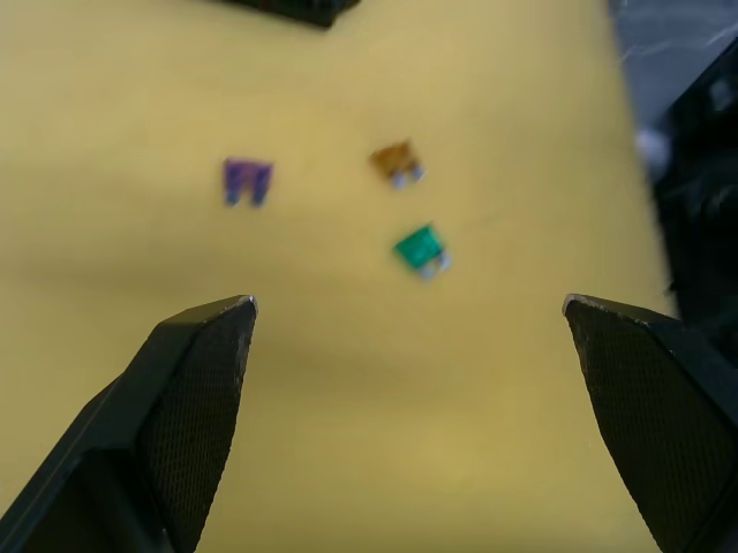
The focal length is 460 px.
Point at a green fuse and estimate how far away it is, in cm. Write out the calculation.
Location: (423, 250)
Edges: (411, 235), (436, 272)
Size in the image = √((436 - 411)² + (272 - 235)²) = 45 px
True size ≈ 1.7 cm
Distance from the camera = focal length × true size / size in the image = 460 × 1.7 / 45 = 17.4 cm
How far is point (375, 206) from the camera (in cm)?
18.2
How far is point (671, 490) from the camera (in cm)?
6.6
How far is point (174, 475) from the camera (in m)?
0.062
